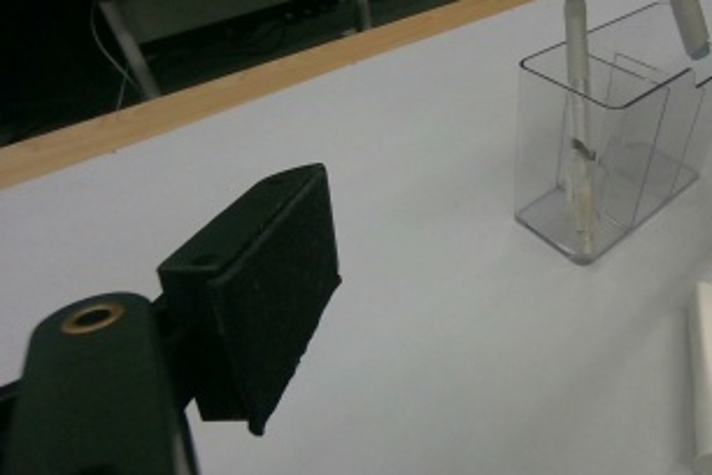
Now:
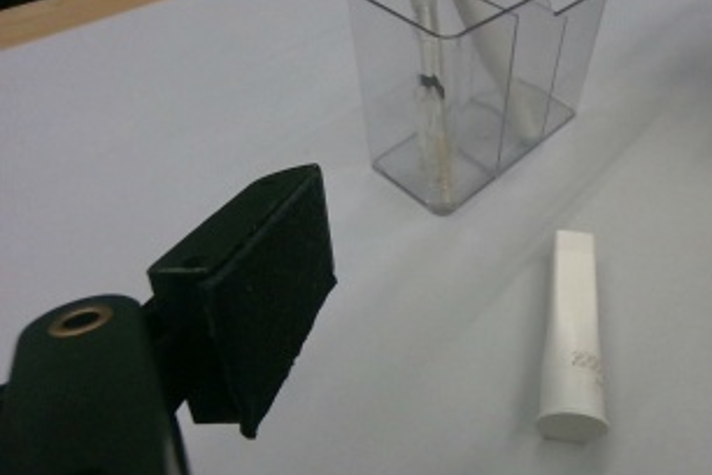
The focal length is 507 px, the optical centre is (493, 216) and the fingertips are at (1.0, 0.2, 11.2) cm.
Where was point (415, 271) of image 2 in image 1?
[560, 314]
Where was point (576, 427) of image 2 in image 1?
out of view
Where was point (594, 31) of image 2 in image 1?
out of view
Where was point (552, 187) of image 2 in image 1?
[683, 243]
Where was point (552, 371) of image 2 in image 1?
[708, 413]
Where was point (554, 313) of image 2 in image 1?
[704, 359]
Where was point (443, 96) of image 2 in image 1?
[592, 158]
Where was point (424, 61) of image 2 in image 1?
[577, 127]
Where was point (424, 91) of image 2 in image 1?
[575, 154]
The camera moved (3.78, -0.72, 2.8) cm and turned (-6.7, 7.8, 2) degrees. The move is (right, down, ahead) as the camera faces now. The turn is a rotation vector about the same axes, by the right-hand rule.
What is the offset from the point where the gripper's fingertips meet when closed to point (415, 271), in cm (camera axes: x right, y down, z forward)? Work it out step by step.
Match in image 1: (560, 314)
Lens distortion: small
Without the rotation = (560, 314) rotated by (6.7, -7.8, -2) degrees = (492, 252)
Disparity in x = 492 - 415 = 77 px
Pixels from centre = 492 - 493 = -1 px
Depth = (focal length * move right - pixels from centre * move ahead) / disparity = (507 * 3.78 - (-1) * 2.8) / 77 = (1916.46 - (-2.8)) / 77 = 1919.26 / 77 = 24.9 cm
Right of the camera = (x - centre x) * depth / focal length = (415 - 493) * 24.9 / 507 = -3.8 cm
Down from the camera = (y - centre y) * depth / focal length = (271 - 216) * 24.9 / 507 = 2.7 cm
From the fingertips = (right, down, depth) - fingertips = (-3.8, 2.7, 24.9) - (1.0, 0.2, 11.2) = (-4.8, 2.5, 13.7) cm
If I closed now, would that point be between the fingertips? no
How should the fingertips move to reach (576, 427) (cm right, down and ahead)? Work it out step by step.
Match in image 1: out of view, so can't triangulate
Depth ~ 18.5 cm
Right of the camera = (x - centre x) * depth / focal length = (576 - 493) * 18.5 / 507 = 3.0 cm
Down from the camera = (y - centre y) * depth / focal length = (427 - 216) * 18.5 / 507 = 7.7 cm
From the fingertips = (right, down, depth) - fingertips = (3.0, 7.7, 18.5) - (1.0, 0.2, 11.2) = (2.0, 7.5, 7.3) cm
If I closed now, would that point be between the fingertips? no
